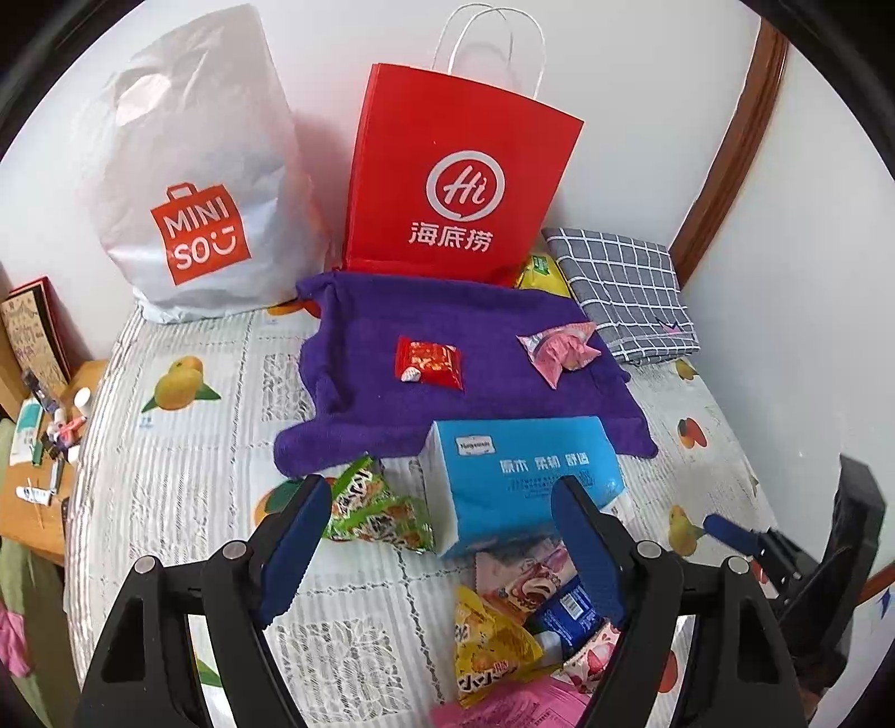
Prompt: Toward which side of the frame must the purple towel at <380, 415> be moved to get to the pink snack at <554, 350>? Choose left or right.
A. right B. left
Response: A

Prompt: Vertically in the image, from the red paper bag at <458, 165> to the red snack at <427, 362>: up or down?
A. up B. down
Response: B

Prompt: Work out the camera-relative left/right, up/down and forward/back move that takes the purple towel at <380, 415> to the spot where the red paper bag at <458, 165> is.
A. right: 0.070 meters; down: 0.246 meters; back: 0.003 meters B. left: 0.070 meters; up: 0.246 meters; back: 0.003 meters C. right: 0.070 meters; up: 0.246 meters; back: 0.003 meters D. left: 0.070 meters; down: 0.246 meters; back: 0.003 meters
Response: C

